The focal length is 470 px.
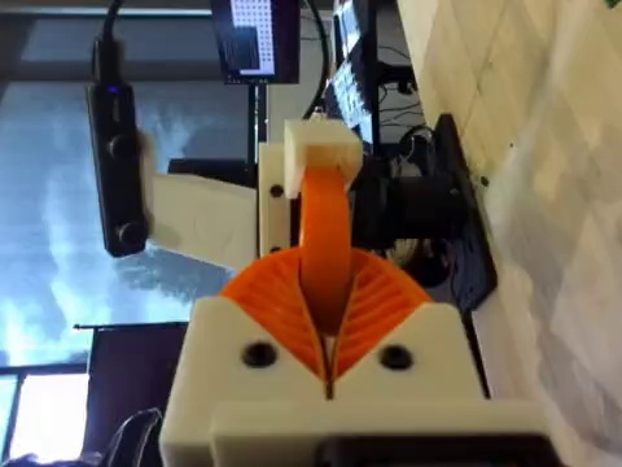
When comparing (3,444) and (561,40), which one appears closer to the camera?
(561,40)

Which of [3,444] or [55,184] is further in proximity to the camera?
[55,184]

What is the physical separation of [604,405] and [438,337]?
19.4cm

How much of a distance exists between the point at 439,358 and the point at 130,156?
261 millimetres

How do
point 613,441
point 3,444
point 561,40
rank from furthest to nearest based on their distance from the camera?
point 3,444 > point 561,40 > point 613,441

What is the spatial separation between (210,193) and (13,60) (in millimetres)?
2703

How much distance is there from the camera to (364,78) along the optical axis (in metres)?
0.801

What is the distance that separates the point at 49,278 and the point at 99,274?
0.666 ft

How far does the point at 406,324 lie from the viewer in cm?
15.1

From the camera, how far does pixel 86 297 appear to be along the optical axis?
2.061 meters

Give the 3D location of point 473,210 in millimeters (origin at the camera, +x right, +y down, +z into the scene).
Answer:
(151, -21, 437)

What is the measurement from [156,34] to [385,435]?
2.958 m

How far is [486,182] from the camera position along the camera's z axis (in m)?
0.420

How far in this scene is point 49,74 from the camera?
7.989ft

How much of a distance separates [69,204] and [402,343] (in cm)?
233.6

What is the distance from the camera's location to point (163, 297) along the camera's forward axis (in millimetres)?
2084

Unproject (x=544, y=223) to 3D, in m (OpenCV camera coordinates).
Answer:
(0.163, -0.007, 0.328)

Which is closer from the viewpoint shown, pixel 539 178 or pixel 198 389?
pixel 198 389

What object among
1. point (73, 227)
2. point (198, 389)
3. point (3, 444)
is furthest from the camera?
point (73, 227)

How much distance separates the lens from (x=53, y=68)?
8.034 ft

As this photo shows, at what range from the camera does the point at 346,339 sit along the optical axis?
0.503 ft

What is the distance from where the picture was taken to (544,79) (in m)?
0.324

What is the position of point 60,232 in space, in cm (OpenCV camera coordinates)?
(-111.7, -0.3, 212.6)
